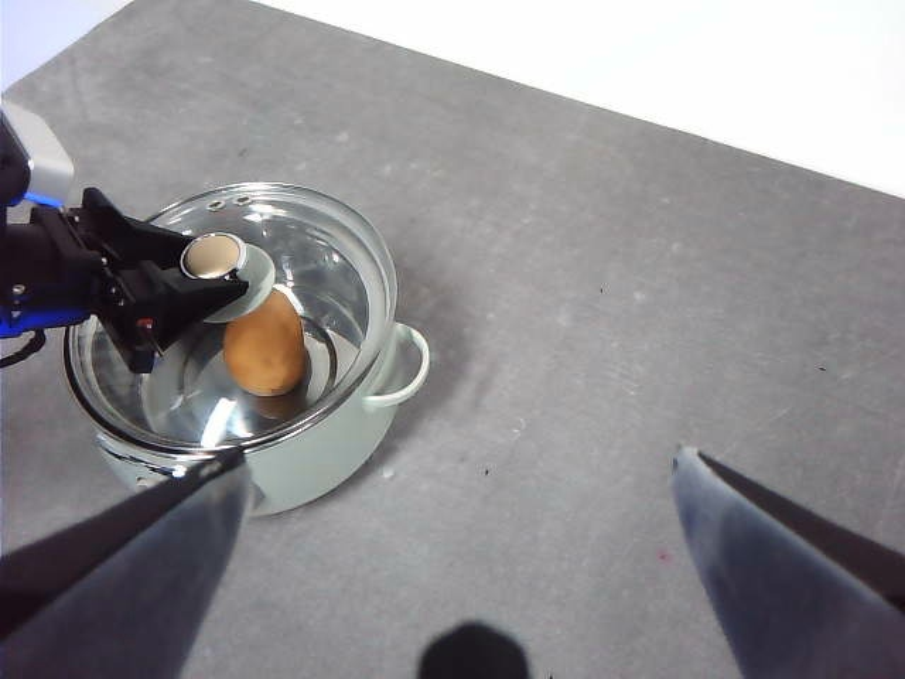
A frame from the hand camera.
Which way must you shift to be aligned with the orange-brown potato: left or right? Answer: left
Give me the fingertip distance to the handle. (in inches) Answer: 14.4
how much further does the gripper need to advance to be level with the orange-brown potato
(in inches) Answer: 13.7
